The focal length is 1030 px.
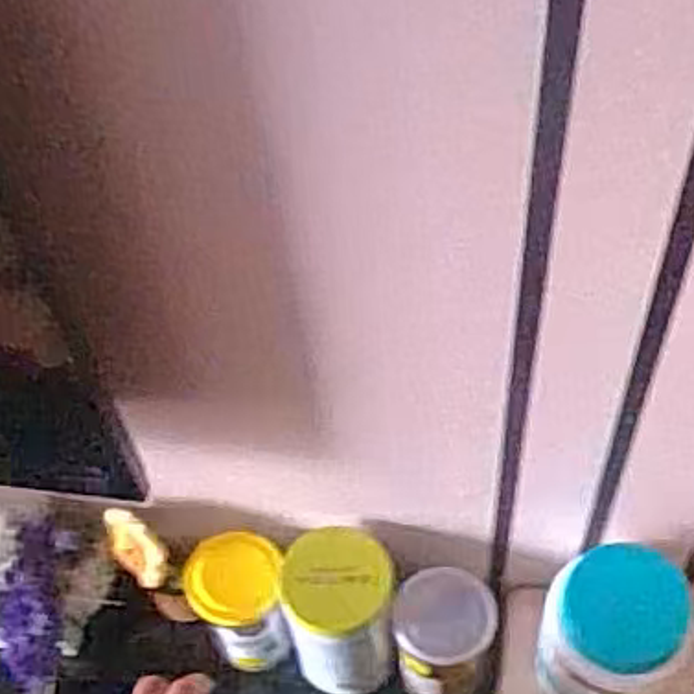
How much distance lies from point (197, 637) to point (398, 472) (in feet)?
1.151

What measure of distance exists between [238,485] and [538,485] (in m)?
0.257

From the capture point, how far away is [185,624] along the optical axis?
41.56 inches

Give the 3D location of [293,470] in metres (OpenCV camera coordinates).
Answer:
(-0.045, 0.106, 0.869)

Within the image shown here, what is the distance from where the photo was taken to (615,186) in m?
0.625

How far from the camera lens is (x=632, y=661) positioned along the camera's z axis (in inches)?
31.09

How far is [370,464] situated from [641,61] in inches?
15.94

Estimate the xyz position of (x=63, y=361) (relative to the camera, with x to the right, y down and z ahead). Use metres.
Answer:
(-0.202, 0.013, 0.744)

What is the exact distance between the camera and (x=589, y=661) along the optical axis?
0.806 meters

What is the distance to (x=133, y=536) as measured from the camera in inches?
36.45

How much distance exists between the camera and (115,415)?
768mm

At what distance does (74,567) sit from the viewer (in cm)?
93.1

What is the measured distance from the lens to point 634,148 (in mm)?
601

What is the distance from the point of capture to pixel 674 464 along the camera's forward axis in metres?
0.773

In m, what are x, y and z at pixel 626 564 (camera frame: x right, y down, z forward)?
(0.219, 0.171, 0.792)

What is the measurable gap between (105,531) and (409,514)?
0.915 ft
